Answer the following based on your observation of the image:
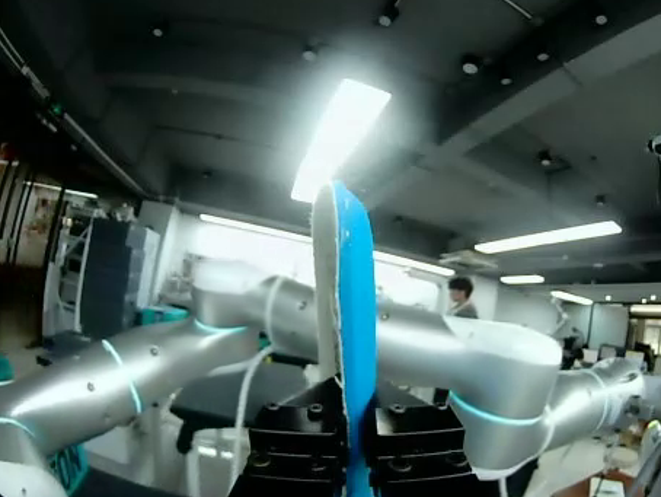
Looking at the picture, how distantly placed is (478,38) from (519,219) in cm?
294.3

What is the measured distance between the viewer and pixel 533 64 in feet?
4.521

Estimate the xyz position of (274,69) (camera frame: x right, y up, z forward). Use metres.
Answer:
(-0.536, 1.637, 2.444)

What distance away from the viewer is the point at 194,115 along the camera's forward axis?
327.4 cm

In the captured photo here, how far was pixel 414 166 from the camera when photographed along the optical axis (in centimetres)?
293.7

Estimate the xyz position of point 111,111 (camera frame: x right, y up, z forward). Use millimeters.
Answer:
(-2870, 1807, 2951)

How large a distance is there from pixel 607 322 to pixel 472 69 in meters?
5.757

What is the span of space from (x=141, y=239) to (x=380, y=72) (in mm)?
2184

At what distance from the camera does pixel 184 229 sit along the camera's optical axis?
206.06 inches

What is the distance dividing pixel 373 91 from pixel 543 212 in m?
2.938

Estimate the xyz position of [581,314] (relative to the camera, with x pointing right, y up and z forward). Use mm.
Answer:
(5216, -1296, 4740)

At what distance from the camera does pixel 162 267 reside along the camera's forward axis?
15.944ft

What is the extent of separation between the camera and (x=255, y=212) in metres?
5.064

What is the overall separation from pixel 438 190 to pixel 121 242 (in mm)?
3557

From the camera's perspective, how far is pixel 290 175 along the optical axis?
14.149 ft

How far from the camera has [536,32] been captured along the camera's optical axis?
1.312m

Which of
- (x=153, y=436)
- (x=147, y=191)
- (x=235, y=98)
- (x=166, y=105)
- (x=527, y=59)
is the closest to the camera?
(x=153, y=436)

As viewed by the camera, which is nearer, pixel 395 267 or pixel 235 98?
pixel 235 98

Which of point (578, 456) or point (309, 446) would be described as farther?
point (578, 456)

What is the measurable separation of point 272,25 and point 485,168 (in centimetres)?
235.3

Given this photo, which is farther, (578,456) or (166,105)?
(166,105)

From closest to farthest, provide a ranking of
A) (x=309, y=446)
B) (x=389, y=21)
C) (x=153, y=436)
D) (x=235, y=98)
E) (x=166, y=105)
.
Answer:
(x=309, y=446)
(x=153, y=436)
(x=389, y=21)
(x=235, y=98)
(x=166, y=105)

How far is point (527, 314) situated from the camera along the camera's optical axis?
16.544 ft
